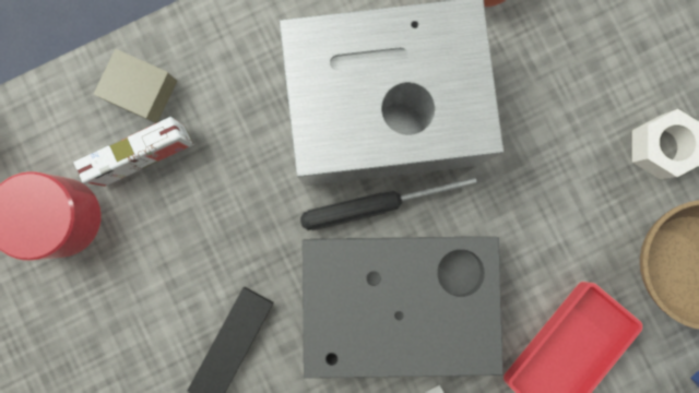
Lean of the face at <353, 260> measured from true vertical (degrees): 90
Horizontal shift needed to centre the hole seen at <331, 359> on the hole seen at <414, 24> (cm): 17.0
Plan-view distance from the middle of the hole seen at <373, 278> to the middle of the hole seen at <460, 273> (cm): 4.6
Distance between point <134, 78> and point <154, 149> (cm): 4.4
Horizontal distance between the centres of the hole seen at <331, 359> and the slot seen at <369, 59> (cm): 14.9
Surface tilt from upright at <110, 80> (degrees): 90
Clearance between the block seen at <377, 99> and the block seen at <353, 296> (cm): 3.0
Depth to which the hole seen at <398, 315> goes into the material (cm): 0.3
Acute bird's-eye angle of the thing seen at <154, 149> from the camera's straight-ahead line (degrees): 63
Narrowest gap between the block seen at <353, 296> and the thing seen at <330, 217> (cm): 0.4
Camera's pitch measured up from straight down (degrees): 3
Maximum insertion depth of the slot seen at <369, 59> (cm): 0.3
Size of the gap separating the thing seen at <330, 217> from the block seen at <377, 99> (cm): 0.7
